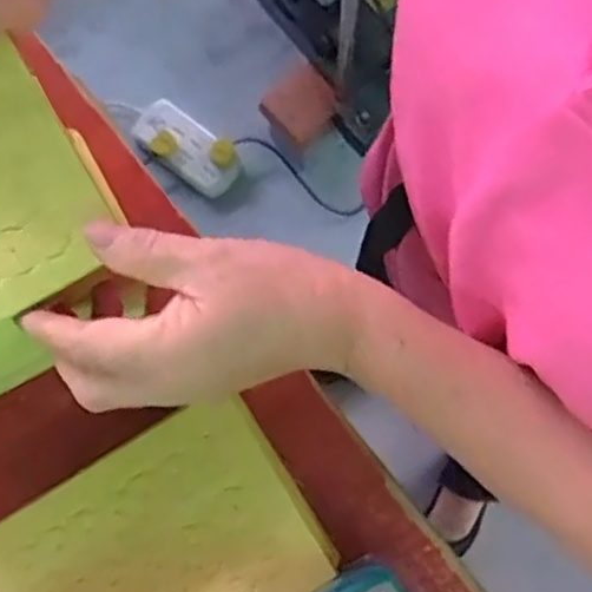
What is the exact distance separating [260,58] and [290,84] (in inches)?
8.69

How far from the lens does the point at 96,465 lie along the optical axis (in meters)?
0.402

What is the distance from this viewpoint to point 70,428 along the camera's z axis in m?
0.436

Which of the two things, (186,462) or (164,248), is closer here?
(164,248)

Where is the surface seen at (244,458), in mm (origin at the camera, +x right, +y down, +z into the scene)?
(-28, 87, 406)

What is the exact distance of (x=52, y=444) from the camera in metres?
0.434

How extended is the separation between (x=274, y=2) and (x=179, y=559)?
39.53 inches

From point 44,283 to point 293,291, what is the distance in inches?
4.60

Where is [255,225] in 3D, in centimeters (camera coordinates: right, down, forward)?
(-7.4, -12.8, 135.7)

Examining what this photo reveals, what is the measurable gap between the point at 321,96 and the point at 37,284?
3.193ft

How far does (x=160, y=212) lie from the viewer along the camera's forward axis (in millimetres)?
467

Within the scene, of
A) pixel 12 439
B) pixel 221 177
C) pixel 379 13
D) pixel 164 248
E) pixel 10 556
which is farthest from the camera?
pixel 221 177

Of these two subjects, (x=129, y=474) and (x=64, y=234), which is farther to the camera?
(x=129, y=474)

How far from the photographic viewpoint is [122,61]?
134.7cm

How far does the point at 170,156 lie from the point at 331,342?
1083mm

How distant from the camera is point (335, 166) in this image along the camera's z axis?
1383mm

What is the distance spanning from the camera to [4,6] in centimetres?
32.1

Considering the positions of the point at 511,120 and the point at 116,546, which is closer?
the point at 511,120

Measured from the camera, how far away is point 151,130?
1.378 m

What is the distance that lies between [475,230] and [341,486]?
0.648 ft

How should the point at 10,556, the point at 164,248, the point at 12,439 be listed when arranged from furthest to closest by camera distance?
the point at 12,439, the point at 10,556, the point at 164,248

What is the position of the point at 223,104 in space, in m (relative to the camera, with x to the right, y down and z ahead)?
(-0.133, -0.350, 1.360)

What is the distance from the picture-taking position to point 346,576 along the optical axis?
0.393 meters
